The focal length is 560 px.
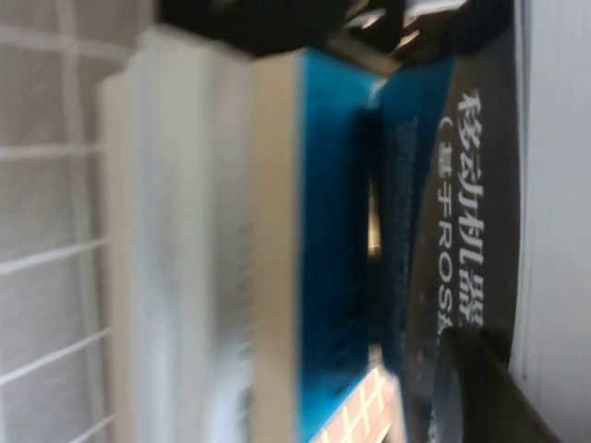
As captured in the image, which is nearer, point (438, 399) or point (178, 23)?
point (438, 399)

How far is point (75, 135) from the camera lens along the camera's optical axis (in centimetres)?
24.1

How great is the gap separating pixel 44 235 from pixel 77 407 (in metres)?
0.078

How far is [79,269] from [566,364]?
0.203m

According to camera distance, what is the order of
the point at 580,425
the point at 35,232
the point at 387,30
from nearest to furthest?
the point at 580,425 < the point at 35,232 < the point at 387,30

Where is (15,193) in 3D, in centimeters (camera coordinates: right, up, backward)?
(-10.6, 1.4, -21.6)

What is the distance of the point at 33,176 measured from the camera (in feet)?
0.731

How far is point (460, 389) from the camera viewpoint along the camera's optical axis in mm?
86

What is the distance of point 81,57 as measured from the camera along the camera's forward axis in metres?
0.244

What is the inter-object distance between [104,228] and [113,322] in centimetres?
4.3

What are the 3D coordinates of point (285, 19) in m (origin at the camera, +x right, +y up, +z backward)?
(-0.003, 0.096, -0.257)

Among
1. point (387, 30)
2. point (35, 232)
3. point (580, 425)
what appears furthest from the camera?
point (387, 30)

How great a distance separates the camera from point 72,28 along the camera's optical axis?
0.239 m

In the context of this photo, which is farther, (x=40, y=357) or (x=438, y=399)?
(x=40, y=357)

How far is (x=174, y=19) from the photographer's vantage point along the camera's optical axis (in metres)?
0.275

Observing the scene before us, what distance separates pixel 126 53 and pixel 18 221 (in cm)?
9.9

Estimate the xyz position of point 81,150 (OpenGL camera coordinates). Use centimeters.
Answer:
(-9.1, 3.4, -24.4)

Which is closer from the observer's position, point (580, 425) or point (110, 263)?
point (580, 425)

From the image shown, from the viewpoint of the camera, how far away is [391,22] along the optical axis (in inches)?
12.35

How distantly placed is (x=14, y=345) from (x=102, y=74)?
0.123m

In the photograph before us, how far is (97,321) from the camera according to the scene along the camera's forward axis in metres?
0.255

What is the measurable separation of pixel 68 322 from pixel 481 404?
7.96 inches

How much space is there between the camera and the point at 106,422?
10.29 inches
